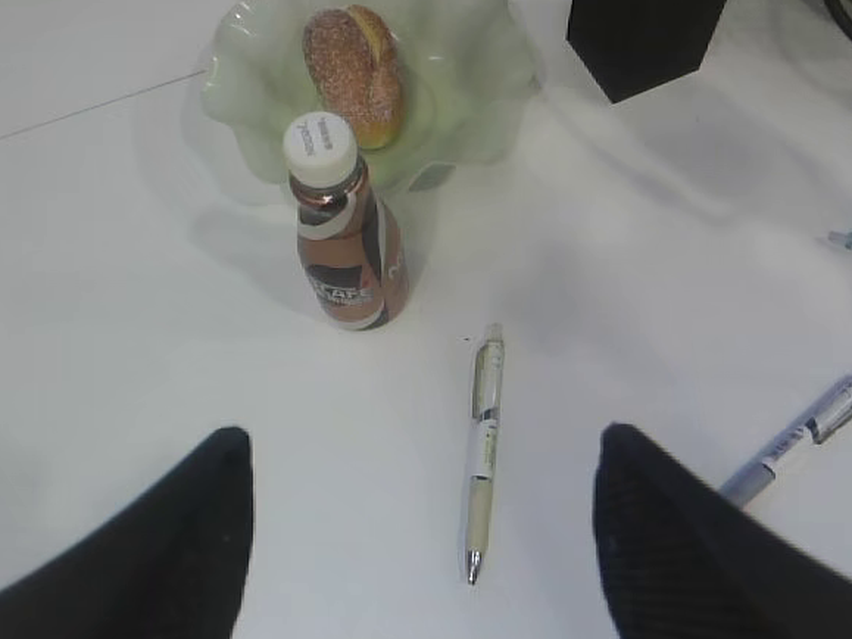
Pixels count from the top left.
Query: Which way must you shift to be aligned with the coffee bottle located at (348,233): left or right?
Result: Going by the photo, left.
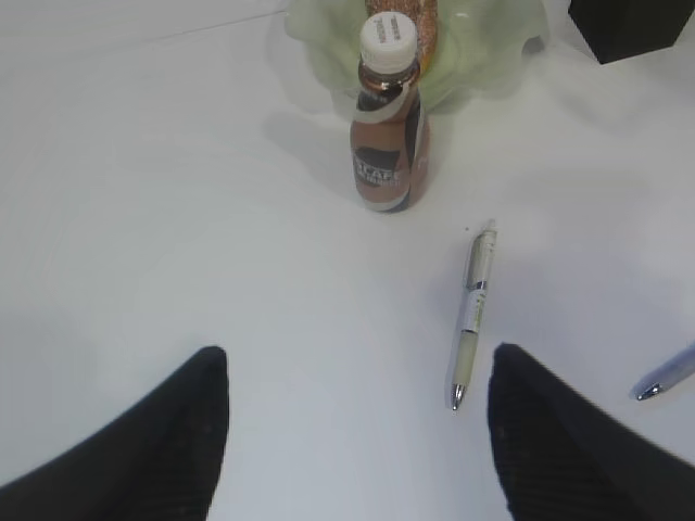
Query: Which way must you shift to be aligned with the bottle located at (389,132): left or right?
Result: Going by the photo, right.
